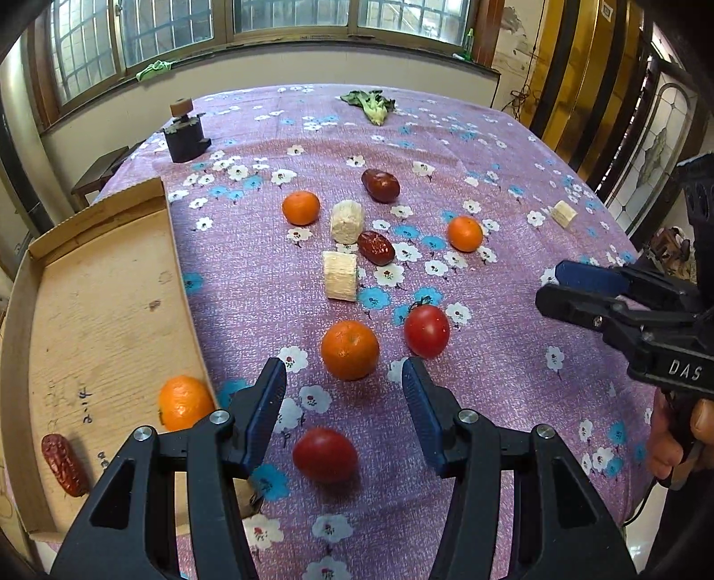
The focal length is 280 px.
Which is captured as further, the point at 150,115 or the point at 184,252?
the point at 150,115

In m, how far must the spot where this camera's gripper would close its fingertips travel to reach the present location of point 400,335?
0.064

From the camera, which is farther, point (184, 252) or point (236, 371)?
point (184, 252)

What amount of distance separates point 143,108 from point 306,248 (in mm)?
1533

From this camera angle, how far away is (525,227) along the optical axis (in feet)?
0.809

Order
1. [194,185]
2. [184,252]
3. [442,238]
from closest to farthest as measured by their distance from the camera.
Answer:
[184,252] < [442,238] < [194,185]

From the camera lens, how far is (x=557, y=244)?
0.255 meters

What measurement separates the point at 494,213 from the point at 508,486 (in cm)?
26.6

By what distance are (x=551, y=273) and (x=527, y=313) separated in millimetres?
61

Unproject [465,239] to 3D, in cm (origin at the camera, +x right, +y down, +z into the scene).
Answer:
(10.6, -4.7, 22.1)

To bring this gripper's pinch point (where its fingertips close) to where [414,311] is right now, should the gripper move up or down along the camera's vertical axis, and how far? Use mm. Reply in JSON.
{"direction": "up", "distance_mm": 23}

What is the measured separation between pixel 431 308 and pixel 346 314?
0.191ft

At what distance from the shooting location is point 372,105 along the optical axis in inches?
16.00

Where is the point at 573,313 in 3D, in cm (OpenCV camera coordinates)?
(11.2, 1.0, 9.9)

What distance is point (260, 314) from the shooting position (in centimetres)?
18.6

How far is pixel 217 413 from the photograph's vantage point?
76mm

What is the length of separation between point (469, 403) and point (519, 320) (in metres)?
0.089

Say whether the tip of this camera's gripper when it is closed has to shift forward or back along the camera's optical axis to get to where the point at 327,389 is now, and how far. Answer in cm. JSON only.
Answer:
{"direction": "forward", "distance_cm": 2.8}

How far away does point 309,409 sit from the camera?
15.0 cm

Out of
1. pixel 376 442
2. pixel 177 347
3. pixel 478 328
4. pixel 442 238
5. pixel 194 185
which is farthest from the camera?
pixel 194 185

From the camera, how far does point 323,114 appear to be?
42.1 centimetres

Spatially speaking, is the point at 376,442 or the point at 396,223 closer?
the point at 376,442

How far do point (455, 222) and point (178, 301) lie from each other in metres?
0.239

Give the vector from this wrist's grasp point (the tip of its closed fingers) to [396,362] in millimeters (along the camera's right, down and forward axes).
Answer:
(34, 9, 39)

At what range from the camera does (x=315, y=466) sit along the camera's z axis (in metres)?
0.113

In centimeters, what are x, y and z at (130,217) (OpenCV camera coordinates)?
(-23.3, -8.2, 22.7)

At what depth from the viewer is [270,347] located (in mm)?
171
